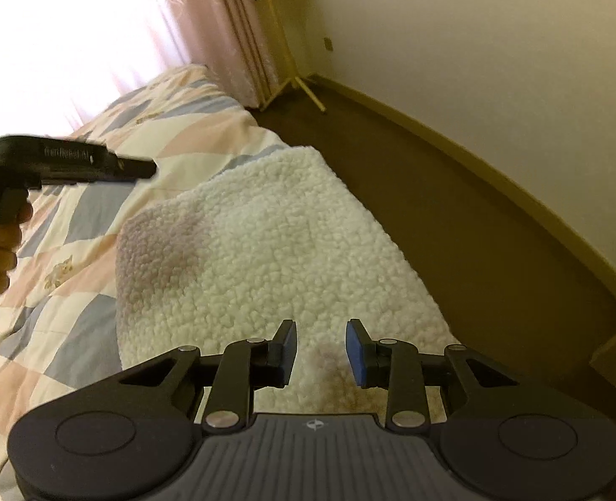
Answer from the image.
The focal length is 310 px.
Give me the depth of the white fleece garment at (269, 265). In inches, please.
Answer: 8 in.
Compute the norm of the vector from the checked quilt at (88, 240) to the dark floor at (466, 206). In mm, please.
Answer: 1126 mm.
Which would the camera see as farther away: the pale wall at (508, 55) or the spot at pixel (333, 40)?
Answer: The spot at pixel (333, 40).
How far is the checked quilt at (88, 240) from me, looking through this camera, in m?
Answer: 0.40 m.
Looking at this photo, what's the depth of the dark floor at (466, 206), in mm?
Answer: 1035 mm.
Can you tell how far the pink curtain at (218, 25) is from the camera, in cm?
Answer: 135 cm.
